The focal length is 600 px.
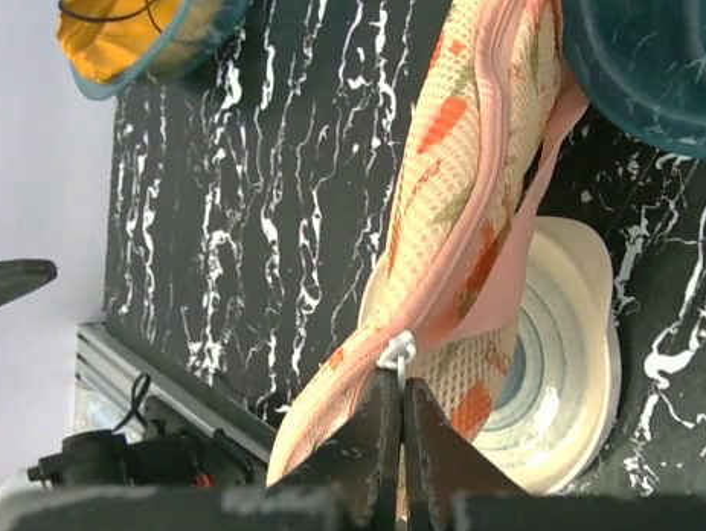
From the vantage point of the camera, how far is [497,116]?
7.15 inches

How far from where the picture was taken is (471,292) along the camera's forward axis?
6.67 inches

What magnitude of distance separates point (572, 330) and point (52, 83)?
0.68 meters

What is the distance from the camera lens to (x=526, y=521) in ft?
0.11

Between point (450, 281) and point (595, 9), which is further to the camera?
point (595, 9)

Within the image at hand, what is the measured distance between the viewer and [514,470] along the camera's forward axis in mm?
352

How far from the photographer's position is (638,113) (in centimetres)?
23.0

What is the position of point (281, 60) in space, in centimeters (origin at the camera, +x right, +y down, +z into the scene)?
(-5.9, -17.0, 52.0)

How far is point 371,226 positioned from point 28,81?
506mm

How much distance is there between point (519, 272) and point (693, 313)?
0.14 metres

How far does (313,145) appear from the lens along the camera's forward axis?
0.49 meters

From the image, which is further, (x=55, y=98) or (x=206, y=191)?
(x=55, y=98)

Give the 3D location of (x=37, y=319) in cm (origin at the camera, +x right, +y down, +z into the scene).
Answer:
(-40.4, 7.1, 80.0)

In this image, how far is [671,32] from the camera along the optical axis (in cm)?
29.6

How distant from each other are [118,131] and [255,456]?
1.375 ft

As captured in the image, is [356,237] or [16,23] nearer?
[356,237]

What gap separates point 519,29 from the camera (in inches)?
8.33

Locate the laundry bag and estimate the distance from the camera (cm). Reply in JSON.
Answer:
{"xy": [450, 197], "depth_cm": 15.7}
